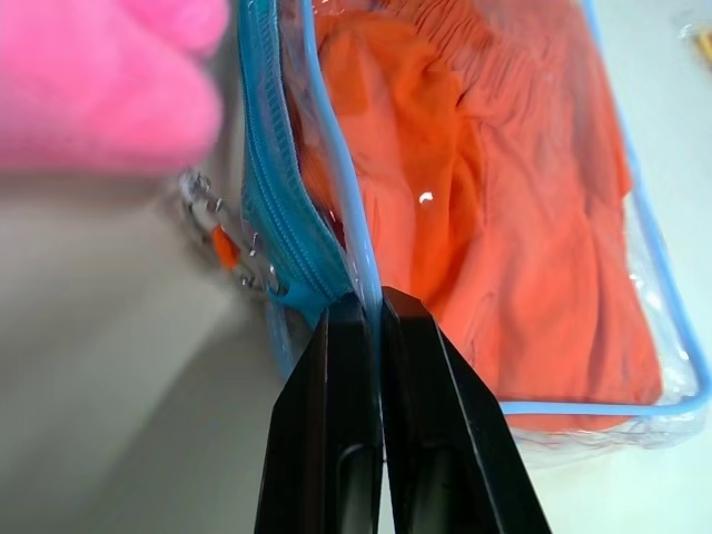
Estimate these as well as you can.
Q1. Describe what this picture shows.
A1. A black gripper is closed on the edge of a clear plastic pouch with blue trim and a blue zipper, which has orange fabric inside, while a fuzzy pink object is at the upper left.

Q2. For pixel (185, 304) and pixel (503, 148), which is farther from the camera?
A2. Pixel (503, 148).

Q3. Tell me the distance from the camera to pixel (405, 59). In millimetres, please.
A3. 133 mm.

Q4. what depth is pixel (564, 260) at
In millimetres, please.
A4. 149 mm.

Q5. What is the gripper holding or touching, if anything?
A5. The blue-trimmed edge of a clear pouch

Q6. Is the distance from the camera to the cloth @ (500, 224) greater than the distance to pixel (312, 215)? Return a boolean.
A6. True

